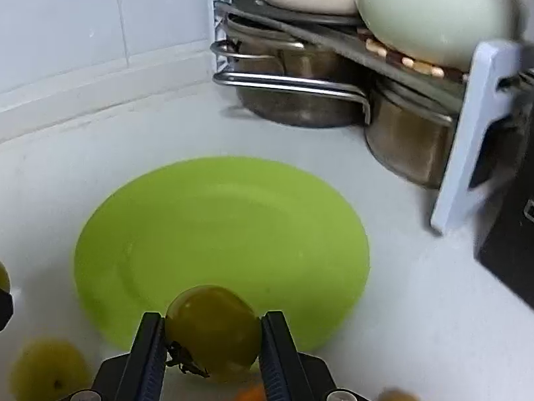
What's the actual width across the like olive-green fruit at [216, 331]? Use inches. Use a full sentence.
The like olive-green fruit at [216, 331] is roughly 1.1 inches across.

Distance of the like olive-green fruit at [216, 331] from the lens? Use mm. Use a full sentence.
The like olive-green fruit at [216, 331] lies at roughly 107 millimeters from the camera.

